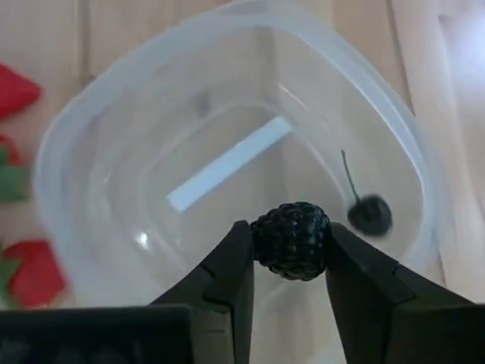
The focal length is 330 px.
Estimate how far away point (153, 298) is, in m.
0.176
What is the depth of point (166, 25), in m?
0.207
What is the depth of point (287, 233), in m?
0.100
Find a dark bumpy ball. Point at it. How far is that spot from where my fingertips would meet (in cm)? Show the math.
Where the fingertips would meet: pixel (297, 237), depth ~ 10.9 cm
Dark bumpy ball: pixel (290, 232), depth ~ 9.9 cm
Ahead = object depth - fingertip depth = 9.9 - 10.9 = -1.0 cm
Right of the fingertips ~ -0.3 cm
Down from the fingertips ~ -0.3 cm
Straight-line distance = sqrt(ahead**2 + right**2 + down**2) = sqrt((-1.0)**2 + (-0.3)**2 + (-0.3)**2) = 1.1 cm
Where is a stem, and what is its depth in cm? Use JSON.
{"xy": [342, 150], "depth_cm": 21.0}
